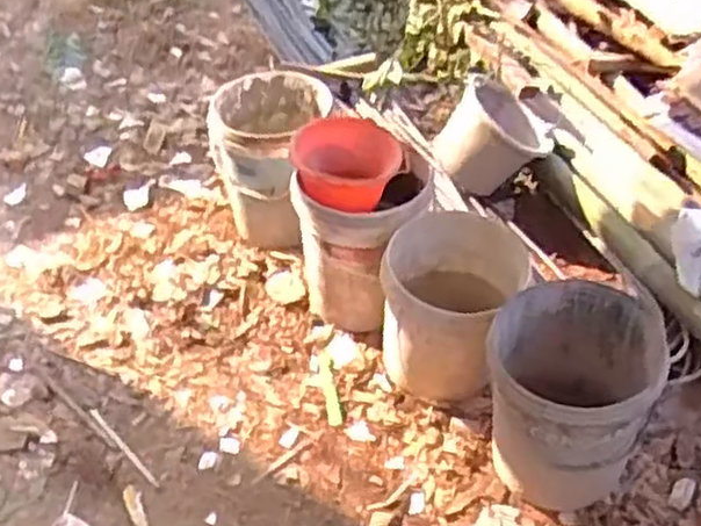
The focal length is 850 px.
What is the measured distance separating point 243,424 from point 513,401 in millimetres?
645

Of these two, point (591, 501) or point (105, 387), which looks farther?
point (105, 387)

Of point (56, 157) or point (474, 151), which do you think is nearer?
point (474, 151)

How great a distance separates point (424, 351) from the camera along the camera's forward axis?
169.5 centimetres

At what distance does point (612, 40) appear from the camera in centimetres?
270.4

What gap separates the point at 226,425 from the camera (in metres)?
1.815

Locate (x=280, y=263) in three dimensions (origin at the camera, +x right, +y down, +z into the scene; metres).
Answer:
(-0.178, 0.003, 2.143)

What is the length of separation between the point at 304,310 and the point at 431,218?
17.41 inches

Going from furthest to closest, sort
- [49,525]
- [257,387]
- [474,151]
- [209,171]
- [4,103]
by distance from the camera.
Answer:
[4,103]
[209,171]
[474,151]
[257,387]
[49,525]

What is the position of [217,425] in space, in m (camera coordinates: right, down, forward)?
(-0.289, 0.354, 1.818)

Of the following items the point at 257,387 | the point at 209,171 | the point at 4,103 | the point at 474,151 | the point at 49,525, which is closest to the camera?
the point at 49,525

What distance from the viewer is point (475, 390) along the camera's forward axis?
70.62 inches

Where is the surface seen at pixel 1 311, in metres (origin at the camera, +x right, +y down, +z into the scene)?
(-0.854, 0.122, 2.070)

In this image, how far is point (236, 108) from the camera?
2163mm

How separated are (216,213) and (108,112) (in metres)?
0.612

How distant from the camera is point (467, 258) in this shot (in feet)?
6.131

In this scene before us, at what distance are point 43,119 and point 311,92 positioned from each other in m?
0.953

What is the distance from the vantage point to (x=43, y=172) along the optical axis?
7.911 feet

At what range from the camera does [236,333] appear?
2007 millimetres

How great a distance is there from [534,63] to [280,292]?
0.995 m

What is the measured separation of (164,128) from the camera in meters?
2.575

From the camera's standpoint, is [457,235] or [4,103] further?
[4,103]

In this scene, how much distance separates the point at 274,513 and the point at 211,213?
0.925m
